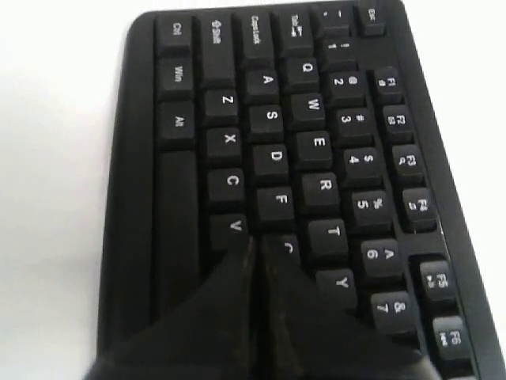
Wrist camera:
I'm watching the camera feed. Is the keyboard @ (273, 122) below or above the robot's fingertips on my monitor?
above
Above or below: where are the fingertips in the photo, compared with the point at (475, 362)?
above
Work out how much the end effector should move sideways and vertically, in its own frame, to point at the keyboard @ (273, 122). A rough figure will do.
1 cm to the right and 4 cm up
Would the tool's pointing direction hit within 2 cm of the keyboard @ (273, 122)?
no
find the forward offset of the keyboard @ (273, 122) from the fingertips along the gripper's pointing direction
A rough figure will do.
6 cm
